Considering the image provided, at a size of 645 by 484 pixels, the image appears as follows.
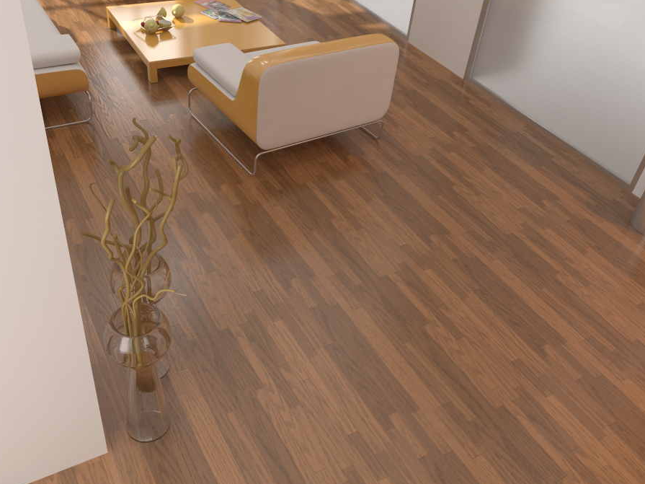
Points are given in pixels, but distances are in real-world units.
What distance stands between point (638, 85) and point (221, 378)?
280 cm

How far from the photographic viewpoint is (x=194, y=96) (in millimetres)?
4128

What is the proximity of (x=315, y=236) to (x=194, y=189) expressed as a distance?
2.34ft

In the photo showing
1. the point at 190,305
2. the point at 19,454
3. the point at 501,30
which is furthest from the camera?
the point at 501,30

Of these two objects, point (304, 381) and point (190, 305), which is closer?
point (304, 381)

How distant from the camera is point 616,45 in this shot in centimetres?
363

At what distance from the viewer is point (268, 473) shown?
2.17 metres

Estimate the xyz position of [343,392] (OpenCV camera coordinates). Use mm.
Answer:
(80, 574, 2456)

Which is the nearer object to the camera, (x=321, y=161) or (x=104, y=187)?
(x=104, y=187)

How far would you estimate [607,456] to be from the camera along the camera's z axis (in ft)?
7.74

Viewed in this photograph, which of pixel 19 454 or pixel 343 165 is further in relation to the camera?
pixel 343 165

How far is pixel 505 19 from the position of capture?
428 centimetres

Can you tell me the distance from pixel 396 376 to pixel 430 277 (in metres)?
0.64

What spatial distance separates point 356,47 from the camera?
3354 millimetres

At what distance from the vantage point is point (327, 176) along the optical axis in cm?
358

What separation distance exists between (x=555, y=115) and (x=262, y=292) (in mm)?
2430

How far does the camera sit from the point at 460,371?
8.51 feet

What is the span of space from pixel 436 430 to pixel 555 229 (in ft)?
5.01

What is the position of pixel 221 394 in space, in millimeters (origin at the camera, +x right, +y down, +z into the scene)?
(-377, 568, 2389)

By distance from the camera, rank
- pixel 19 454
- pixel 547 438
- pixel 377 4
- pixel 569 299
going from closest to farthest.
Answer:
pixel 19 454 → pixel 547 438 → pixel 569 299 → pixel 377 4

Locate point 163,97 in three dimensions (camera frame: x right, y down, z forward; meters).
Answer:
(-1.02, -0.93, 4.08)

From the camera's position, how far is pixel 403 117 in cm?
419

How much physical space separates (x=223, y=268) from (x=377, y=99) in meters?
1.43
